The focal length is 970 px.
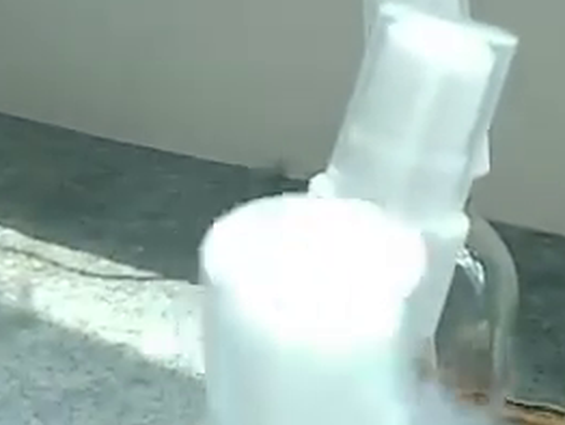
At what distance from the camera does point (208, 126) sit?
452 millimetres

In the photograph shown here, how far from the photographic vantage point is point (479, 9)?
380 millimetres

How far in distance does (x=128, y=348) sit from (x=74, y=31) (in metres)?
0.205

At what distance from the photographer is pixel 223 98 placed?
44.3 centimetres

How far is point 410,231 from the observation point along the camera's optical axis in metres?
0.134

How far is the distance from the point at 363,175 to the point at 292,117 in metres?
0.299

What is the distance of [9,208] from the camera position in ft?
1.325

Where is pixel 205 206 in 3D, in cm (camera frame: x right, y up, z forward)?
(-3.2, 0.3, 41.1)

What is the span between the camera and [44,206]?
0.407 m

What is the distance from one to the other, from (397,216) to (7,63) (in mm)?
397

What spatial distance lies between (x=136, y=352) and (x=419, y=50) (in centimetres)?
20.4

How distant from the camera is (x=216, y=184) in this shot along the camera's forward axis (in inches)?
17.00

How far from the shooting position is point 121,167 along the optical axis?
0.444m

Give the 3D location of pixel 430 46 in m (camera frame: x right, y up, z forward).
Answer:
(0.019, 0.021, 0.131)

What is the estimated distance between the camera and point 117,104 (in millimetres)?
470

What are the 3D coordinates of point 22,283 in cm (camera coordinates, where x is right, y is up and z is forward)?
(-9.5, -2.6, 34.9)
